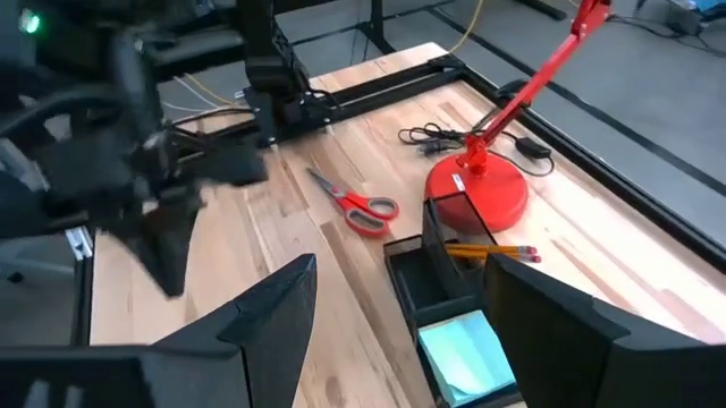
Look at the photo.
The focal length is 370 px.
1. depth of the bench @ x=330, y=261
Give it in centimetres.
50.1 cm
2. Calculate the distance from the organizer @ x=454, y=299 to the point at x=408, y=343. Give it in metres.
0.074 m
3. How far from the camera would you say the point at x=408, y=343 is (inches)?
16.4 in
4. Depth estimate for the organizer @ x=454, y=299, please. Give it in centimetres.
40.0 cm
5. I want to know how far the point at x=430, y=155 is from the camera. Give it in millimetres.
627 mm
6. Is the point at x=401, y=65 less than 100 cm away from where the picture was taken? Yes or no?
yes
